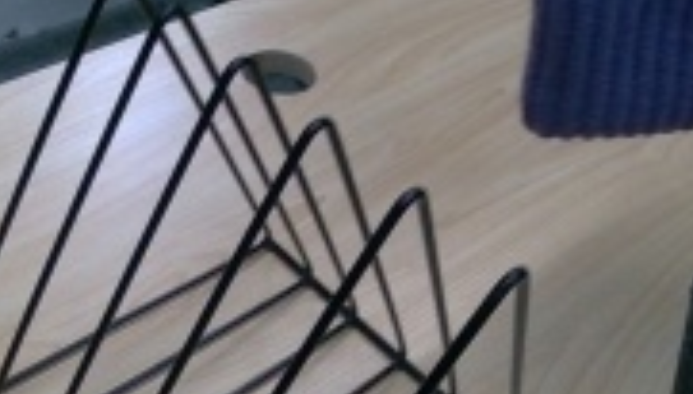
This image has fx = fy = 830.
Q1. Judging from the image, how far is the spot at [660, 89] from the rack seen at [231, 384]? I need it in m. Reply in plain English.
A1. From the spot at [660, 89] to the rack seen at [231, 384] it is 0.203 metres.

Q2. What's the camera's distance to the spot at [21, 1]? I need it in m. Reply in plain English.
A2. The spot at [21, 1] is at a depth of 1.595 metres.

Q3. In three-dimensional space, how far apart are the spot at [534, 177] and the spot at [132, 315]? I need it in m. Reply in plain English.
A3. From the spot at [534, 177] to the spot at [132, 315] it is 0.257 metres.

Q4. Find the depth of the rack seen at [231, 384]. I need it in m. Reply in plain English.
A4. The camera sees the rack seen at [231, 384] at a depth of 0.360 metres.

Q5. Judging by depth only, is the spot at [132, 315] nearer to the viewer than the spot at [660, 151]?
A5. Yes.

